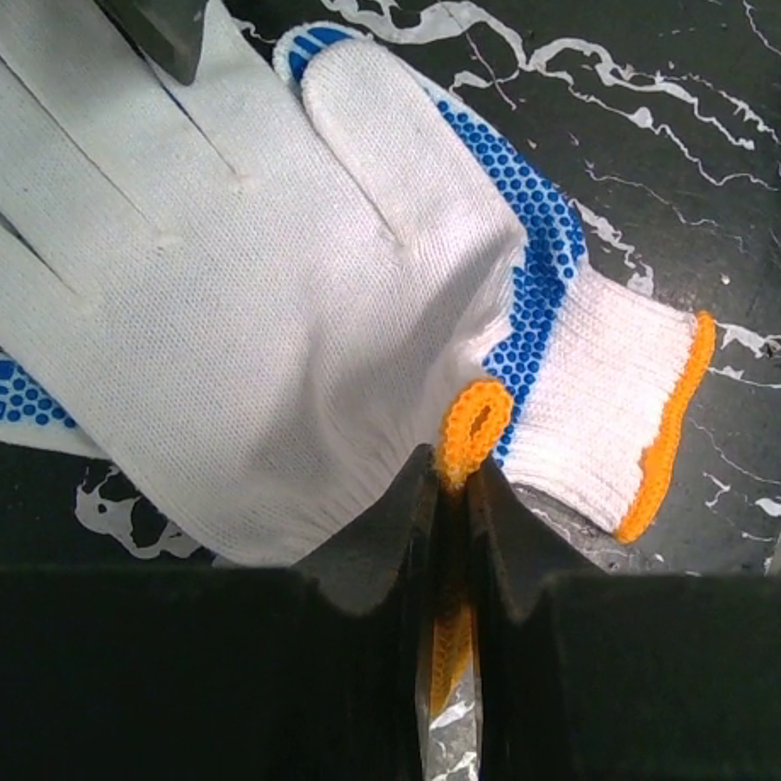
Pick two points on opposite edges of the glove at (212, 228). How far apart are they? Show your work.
Real size ~ 13.0 cm
Endpoints: (57, 398), (379, 47)
Size in the image = sqrt((379 - 57)**2 + (398 - 47)**2) = 476 px
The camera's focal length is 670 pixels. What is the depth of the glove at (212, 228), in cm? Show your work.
Depth = focal length * real size / size in the image = 670 * 13.0 / 476 = 18.3 cm
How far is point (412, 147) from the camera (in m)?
0.189
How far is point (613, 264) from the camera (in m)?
0.214
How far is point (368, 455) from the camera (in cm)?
18.6
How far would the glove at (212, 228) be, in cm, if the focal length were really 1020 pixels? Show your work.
Depth = focal length * real size / size in the image = 1020 * 13.0 / 476 = 27.9 cm
